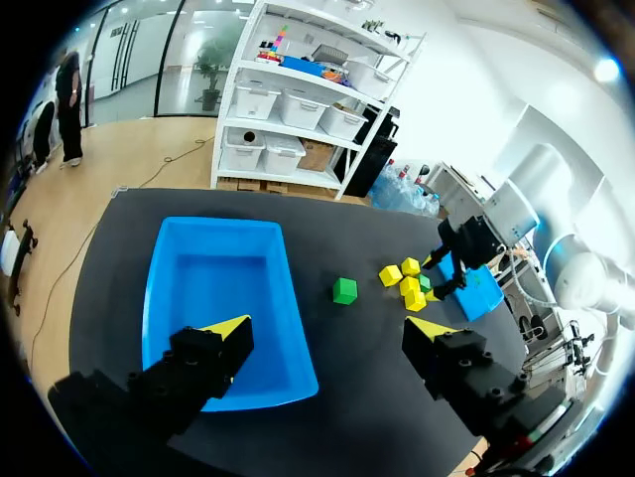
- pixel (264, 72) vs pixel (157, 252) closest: Pixel (157, 252)
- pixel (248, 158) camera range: 1.35 meters
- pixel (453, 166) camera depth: 2.30 meters
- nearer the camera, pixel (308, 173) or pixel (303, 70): Pixel (303, 70)
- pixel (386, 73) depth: 1.24 meters
